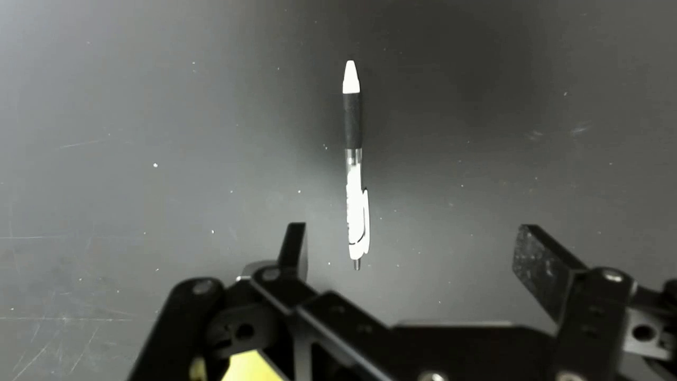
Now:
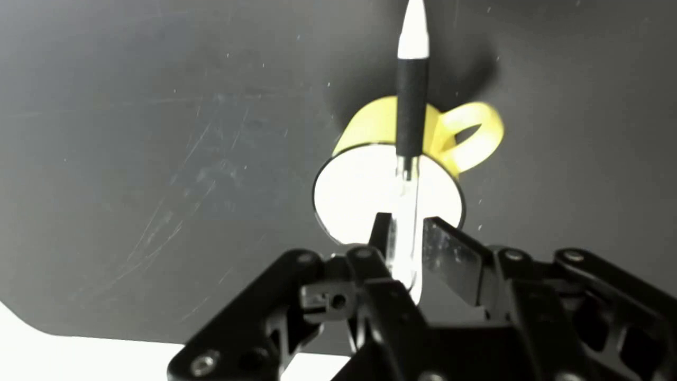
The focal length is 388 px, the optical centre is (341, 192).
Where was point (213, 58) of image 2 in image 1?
[65, 283]
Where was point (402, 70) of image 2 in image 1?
moved
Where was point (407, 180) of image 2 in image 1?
moved
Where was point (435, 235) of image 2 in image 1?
on the gripper
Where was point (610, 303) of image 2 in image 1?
on the gripper
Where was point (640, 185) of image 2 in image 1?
out of view
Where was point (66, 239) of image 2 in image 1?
out of view
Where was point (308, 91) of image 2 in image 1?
hidden
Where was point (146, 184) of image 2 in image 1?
out of view
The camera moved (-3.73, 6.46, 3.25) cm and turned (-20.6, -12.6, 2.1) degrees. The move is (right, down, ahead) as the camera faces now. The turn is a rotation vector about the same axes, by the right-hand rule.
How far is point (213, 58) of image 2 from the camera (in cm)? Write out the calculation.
In image 1: (65, 283)
Lens distortion: small
Without the rotation = (65, 283) rotated by (20.6, 12.6, -2.1) degrees = (183, 146)
Shift in y = 146 - 58 = 88 px
Pixels from centre = 146 - 192 = -46 px
Depth = (focal length · move down - pixels from centre · move ahead) / shift = (388 · 6.46 - (-46) · 3.25) / 88 = (2506.48 - (-149.5)) / 88 = 2655.98 / 88 = 30.2 cm
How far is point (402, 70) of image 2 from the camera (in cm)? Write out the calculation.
In image 1: it moved, so can't triangulate
Depth by eye ≈ 13.6 cm
